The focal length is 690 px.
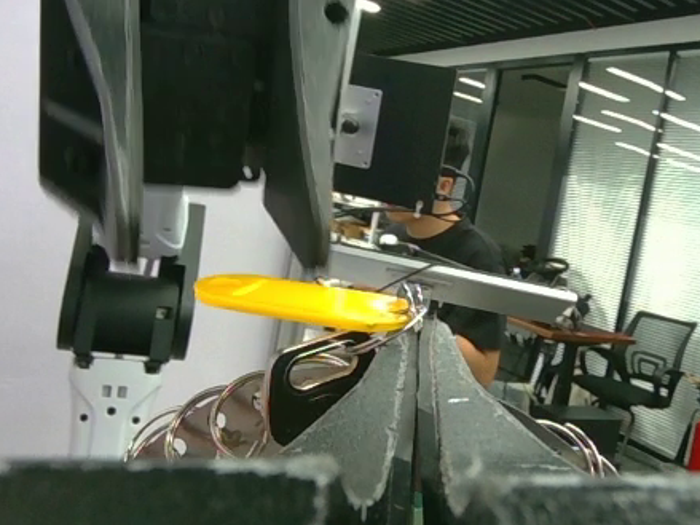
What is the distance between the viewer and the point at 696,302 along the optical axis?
12.589ft

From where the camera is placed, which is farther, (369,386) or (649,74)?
(649,74)

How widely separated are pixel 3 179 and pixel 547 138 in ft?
14.789

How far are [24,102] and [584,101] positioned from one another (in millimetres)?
4546

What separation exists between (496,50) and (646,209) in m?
1.708

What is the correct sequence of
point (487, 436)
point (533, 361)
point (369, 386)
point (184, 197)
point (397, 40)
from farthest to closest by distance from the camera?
1. point (397, 40)
2. point (533, 361)
3. point (184, 197)
4. point (369, 386)
5. point (487, 436)

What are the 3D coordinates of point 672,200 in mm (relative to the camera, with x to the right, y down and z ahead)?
(2001, -387, 4075)

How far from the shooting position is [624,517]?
1.22 inches

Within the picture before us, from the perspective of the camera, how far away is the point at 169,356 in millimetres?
532

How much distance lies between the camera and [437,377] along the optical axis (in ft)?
0.351

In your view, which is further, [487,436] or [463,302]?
[463,302]

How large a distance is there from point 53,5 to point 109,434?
1.205ft

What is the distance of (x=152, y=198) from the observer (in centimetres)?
47.2

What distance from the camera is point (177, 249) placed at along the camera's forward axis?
1.742 feet

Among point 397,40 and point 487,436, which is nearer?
point 487,436

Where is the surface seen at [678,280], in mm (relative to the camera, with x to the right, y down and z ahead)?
(1975, 107, 3948)

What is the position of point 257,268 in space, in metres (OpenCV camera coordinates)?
(-0.108, 0.007, 0.843)

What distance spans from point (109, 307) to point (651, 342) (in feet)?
12.483

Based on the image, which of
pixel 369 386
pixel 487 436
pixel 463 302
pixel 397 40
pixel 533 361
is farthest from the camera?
pixel 397 40

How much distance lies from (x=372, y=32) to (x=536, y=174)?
1.827 meters

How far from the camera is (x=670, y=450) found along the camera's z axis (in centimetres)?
370.7

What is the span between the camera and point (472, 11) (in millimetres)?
4721

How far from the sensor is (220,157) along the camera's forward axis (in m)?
0.237
